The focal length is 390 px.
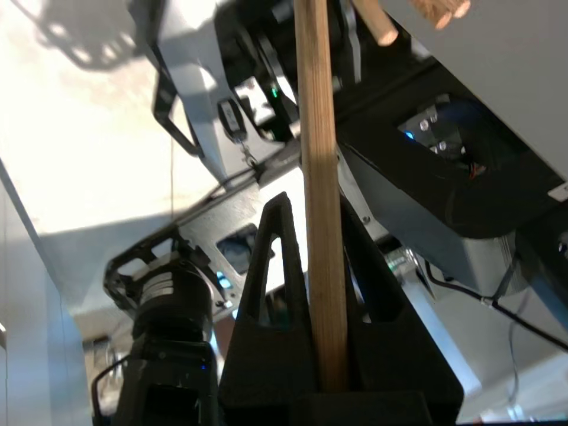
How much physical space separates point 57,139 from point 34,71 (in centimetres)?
16.6

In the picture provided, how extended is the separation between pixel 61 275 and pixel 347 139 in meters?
1.20

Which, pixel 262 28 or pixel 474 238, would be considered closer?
pixel 474 238

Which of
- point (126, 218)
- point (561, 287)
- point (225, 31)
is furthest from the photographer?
point (126, 218)

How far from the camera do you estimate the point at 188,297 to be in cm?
41.7

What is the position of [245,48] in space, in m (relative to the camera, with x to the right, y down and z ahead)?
(-0.065, -0.278, 0.649)

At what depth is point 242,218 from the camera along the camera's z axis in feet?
1.49

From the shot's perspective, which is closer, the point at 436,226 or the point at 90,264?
the point at 436,226

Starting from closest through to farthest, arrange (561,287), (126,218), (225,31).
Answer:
1. (561,287)
2. (225,31)
3. (126,218)

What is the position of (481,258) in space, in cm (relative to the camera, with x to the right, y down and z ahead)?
(12.3, 2.9, 24.0)

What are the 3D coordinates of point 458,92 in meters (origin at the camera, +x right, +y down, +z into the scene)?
(0.176, -0.122, 0.392)

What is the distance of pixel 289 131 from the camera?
0.82 metres

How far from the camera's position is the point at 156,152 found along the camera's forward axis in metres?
1.00

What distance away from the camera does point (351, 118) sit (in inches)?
17.19

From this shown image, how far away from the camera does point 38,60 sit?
2.356 feet

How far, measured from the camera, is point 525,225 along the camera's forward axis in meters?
0.22

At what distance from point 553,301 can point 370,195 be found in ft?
0.74

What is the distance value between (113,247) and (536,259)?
123.1cm

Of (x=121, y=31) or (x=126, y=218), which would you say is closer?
(x=121, y=31)

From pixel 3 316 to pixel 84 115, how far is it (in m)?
0.45

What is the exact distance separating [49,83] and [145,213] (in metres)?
0.49

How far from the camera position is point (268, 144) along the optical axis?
2.577 feet

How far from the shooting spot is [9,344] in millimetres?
599
